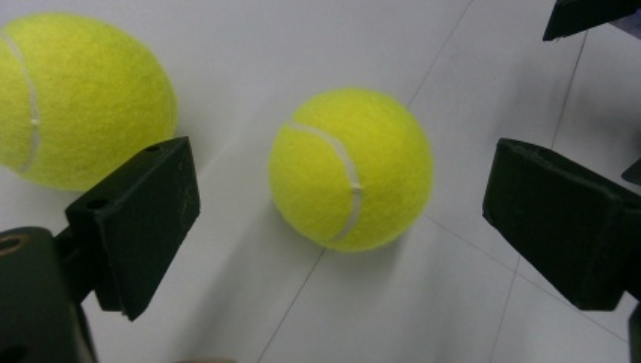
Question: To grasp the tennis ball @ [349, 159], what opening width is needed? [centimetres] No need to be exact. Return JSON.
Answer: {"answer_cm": 6}

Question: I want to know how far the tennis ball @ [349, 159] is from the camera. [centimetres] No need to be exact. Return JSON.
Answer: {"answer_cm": 11}

